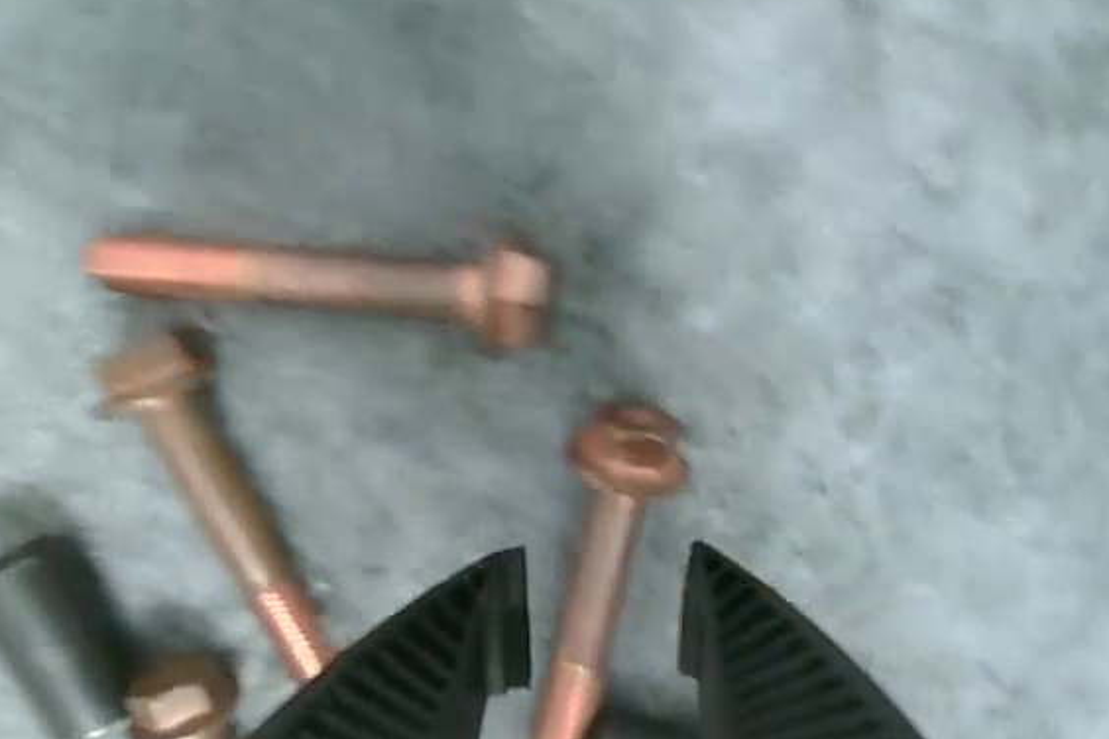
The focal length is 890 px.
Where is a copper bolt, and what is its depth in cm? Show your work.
Location: (156, 376)
Endpoints: (131, 346), (308, 597)
Size in pixels = √((308 - 131)² + (597 - 346)²) = 307 px
Actual size ≈ 5.1 cm
Distance from the camera = focal length × actual size / size in pixels = 890 × 5.1 / 307 = 14.8 cm
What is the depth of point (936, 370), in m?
0.15
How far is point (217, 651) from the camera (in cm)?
16.8
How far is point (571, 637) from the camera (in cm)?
15.5
